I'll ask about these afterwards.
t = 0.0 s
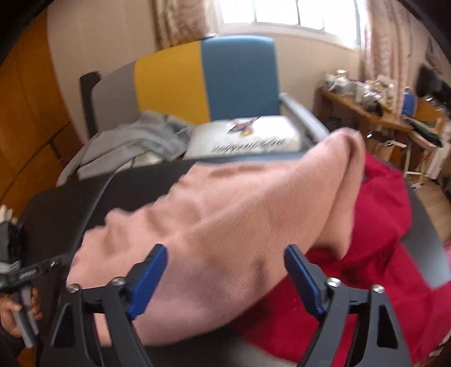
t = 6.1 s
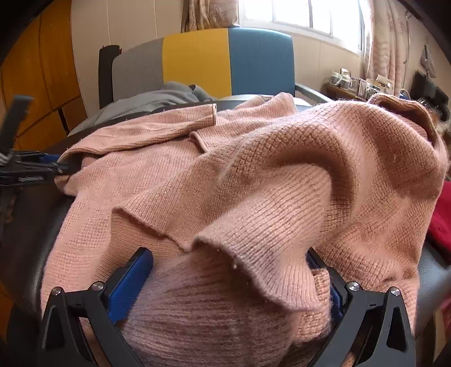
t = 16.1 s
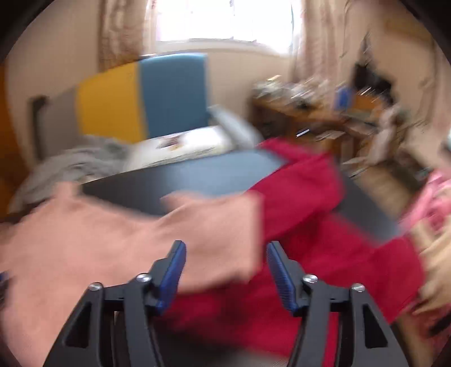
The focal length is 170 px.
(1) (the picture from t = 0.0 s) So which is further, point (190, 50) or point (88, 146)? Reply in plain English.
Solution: Between point (190, 50) and point (88, 146), the greater distance from the camera belongs to point (88, 146).
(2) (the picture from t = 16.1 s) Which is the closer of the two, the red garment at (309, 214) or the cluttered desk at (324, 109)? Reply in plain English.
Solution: For the red garment at (309, 214) versus the cluttered desk at (324, 109), closer to the camera is the red garment.
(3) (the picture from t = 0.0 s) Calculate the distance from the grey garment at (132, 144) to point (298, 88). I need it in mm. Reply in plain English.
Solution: distance from the grey garment at (132, 144) to point (298, 88) is roughly 1062 mm
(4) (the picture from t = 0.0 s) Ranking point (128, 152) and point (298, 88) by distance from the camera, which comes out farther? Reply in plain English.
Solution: Of point (128, 152) and point (298, 88), the one farther from the camera is point (298, 88).
